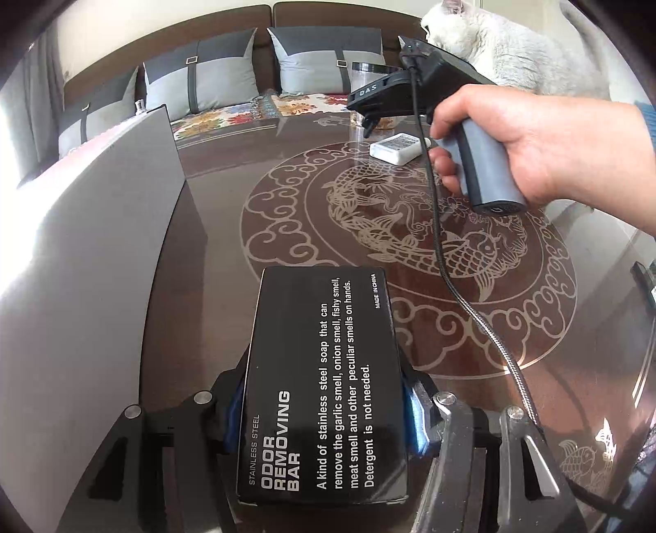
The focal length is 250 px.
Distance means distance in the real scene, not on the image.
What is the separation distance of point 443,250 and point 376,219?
60mm

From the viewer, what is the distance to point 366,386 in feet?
0.282

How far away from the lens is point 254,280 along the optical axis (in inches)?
6.26

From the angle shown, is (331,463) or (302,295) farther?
(302,295)

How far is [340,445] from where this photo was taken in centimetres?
7.2

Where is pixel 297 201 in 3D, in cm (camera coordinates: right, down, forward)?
(-2.1, -7.3, 21.3)

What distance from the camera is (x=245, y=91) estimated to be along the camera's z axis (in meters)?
0.830

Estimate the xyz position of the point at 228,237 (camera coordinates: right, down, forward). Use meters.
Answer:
(-0.073, -0.037, 0.186)

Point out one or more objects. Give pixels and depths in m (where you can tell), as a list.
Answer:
- bottle [395,148]: 0.262 m
- grey flat panel [102,245]
- black box [323,386]: 0.086 m

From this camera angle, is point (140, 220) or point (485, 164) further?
point (140, 220)

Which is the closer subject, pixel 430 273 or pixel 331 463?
pixel 331 463

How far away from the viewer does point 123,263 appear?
11.9cm

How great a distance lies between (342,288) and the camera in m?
0.111

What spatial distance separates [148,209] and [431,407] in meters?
0.220

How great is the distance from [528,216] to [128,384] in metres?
0.396

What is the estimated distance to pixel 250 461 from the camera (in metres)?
0.067

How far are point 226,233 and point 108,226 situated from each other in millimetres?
98

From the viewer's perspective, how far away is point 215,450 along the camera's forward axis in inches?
2.57
